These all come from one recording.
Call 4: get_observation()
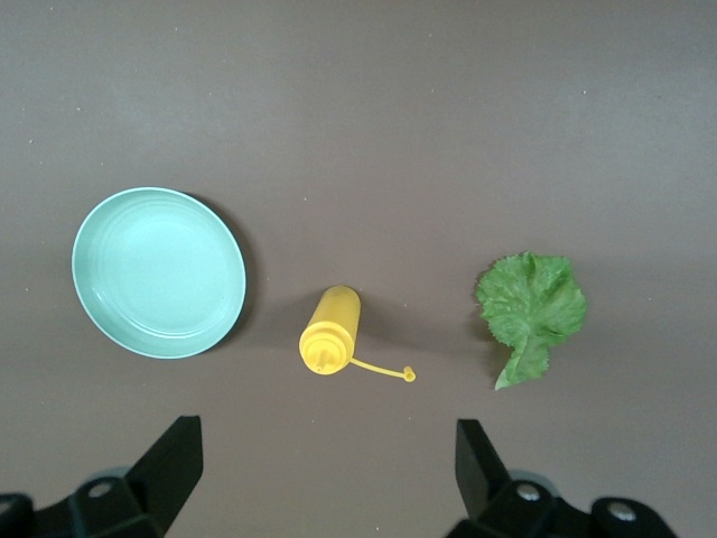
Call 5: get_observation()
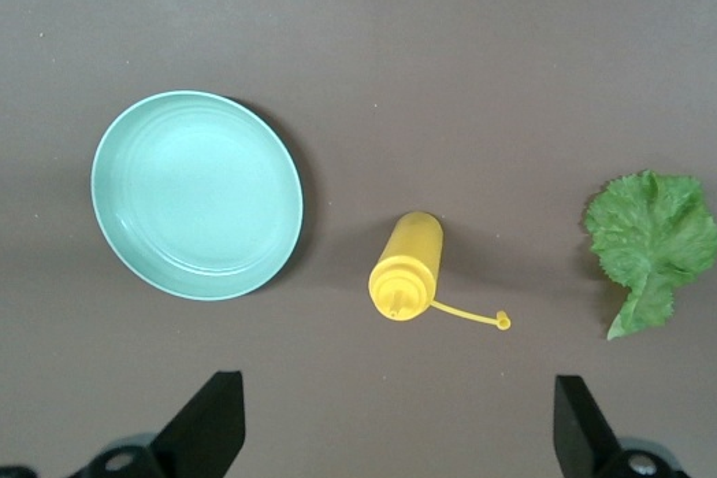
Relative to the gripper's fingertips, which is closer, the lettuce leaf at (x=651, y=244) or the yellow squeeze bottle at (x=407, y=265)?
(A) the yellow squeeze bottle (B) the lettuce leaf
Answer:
A
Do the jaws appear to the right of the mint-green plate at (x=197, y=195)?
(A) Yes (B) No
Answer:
A
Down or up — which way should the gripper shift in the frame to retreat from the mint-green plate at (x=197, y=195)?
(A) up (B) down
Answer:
B
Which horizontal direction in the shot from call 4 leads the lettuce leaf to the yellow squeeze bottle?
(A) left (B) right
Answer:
A
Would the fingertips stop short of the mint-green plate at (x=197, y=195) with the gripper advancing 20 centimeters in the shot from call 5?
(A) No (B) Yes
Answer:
B
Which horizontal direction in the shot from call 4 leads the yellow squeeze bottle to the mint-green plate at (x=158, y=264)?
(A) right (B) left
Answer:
B
